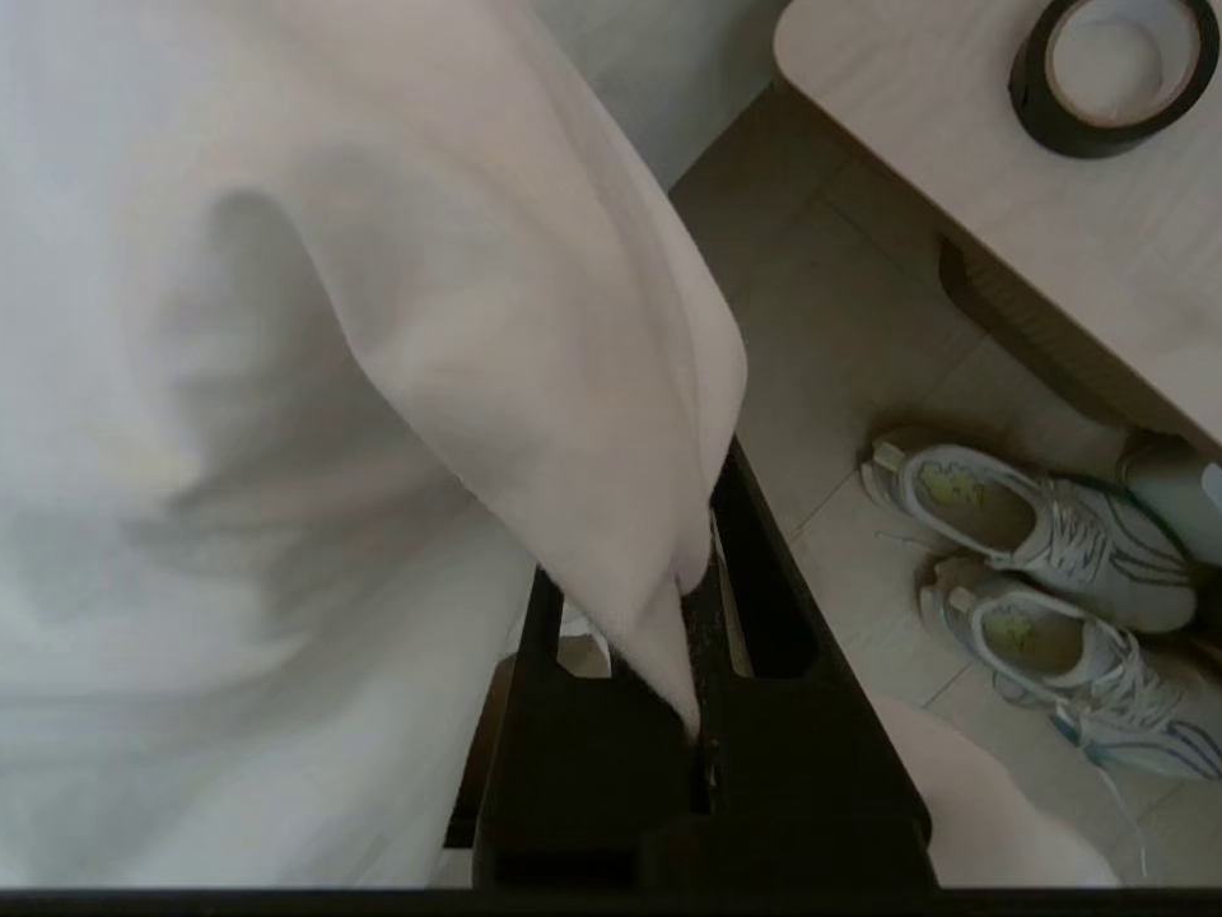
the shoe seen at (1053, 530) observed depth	0.77 meters
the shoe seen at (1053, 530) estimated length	0.35 meters
